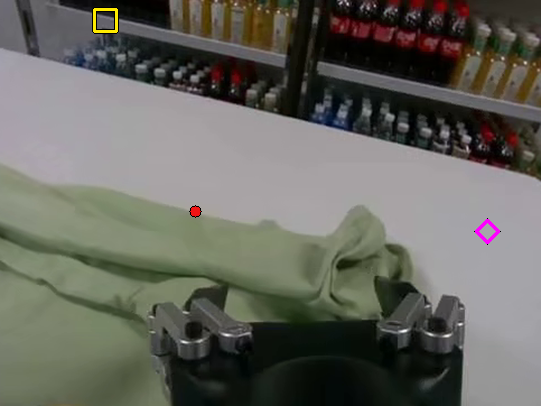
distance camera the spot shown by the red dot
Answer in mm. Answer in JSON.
{"result_mm": 378}
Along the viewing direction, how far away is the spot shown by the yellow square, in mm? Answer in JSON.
{"result_mm": 1326}
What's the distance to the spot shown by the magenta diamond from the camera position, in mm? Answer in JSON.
{"result_mm": 414}
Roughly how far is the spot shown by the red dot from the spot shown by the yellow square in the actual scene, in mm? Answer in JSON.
{"result_mm": 1244}
